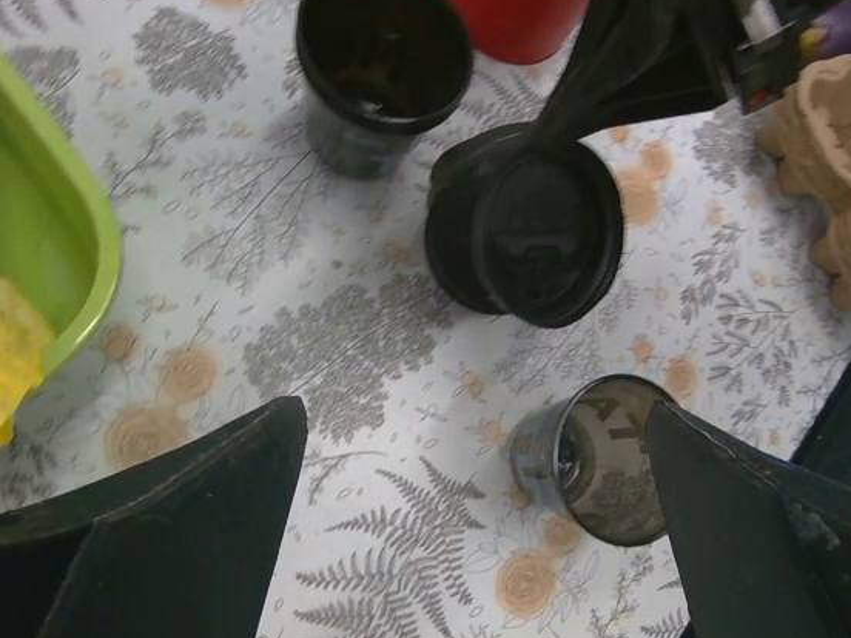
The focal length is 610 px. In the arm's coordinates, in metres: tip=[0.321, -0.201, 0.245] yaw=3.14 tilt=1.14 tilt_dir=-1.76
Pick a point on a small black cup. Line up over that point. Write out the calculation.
Small black cup: pixel (386, 50)
Spot straight below the gripper: (339, 451)
Offset right in the picture ≈ 0.006 m
Offset up in the picture ≈ 0.231 m
Picture right, in the arm's axes = (cos(yaw), sin(yaw)) = (cos(3.14), sin(3.14)) = (-1.000, 0.002)
Picture up, in the arm's axes = (-sin(yaw), cos(yaw)) = (-0.002, -1.000)
Move = offset right × picture right + offset up × picture up = 0.006 × (-1.000, 0.002) + 0.231 × (-0.002, -1.000) = (-0.006, -0.231) m
Target = tip + move = (0.321, -0.201) + (-0.006, -0.231) = (0.315, -0.432) m
Distance to move = √((-0.006)² + (-0.231)²) = 0.231 m
Lined up already (within 0.02 m)? 0.231 ≥ 0.02, so no
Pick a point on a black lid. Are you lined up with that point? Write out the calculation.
Black lid: pixel (549, 219)
Spot straight below the gripper: (339, 451)
Offset right in the picture ≈ 0.083 m
Offset up in the picture ≈ 0.113 m
Picture right, in the arm's axes = (cos(yaw), sin(yaw)) = (cos(3.14), sin(3.14)) = (-1.000, 0.002)
Picture up, in the arm's axes = (-sin(yaw), cos(yaw)) = (-0.002, -1.000)
Move = offset right × picture right + offset up × picture up = 0.083 × (-1.000, 0.002) + 0.113 × (-0.002, -1.000) = (-0.083, -0.113) m
Target = tip + move = (0.321, -0.201) + (-0.083, -0.113) = (0.238, -0.314) m
Distance to move = √((-0.083)² + (-0.113)²) = 0.140 m
Lined up (within 0.02 m)? 0.140 ≥ 0.02, so no
